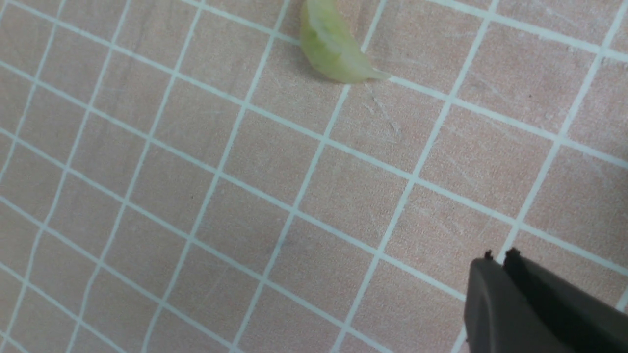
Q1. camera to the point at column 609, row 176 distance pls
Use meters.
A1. 0.187 meters.

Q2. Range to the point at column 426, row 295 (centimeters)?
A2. 20.8 centimeters.

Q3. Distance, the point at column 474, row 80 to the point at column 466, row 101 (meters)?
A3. 0.010 meters.

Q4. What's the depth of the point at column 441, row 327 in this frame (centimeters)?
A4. 20.6 centimeters.

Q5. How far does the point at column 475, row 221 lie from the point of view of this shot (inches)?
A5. 8.0 inches.

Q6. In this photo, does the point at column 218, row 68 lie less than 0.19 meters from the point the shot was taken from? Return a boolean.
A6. False

